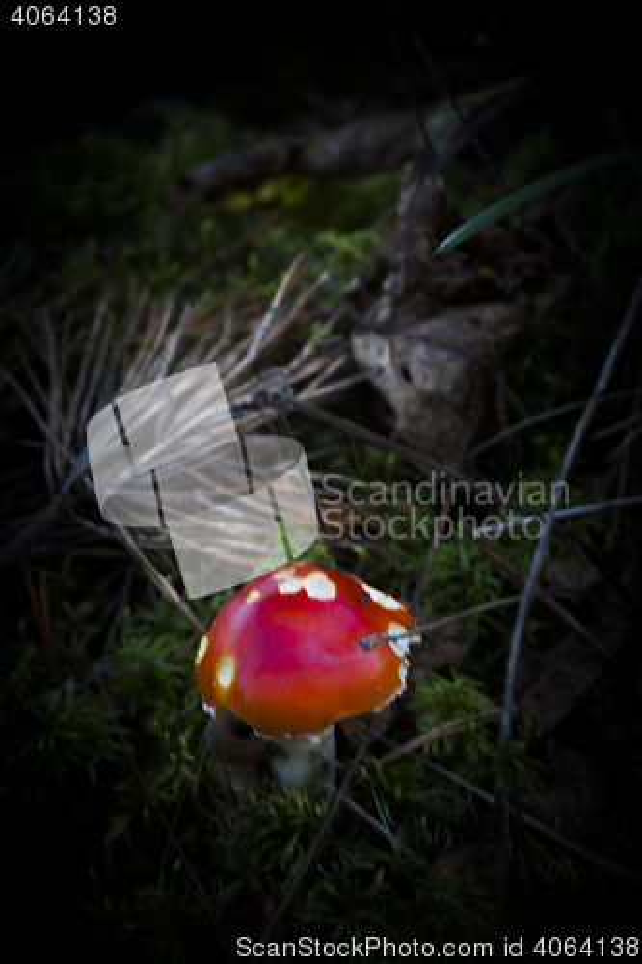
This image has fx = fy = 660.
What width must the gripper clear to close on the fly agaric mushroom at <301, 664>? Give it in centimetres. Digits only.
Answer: 6.5
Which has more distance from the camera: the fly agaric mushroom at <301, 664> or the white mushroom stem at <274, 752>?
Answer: white mushroom stem
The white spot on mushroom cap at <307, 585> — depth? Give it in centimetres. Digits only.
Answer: 19.8
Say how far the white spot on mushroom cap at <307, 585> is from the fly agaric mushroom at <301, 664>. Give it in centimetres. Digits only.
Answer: 2.4
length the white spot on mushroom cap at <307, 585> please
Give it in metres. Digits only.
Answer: 0.019
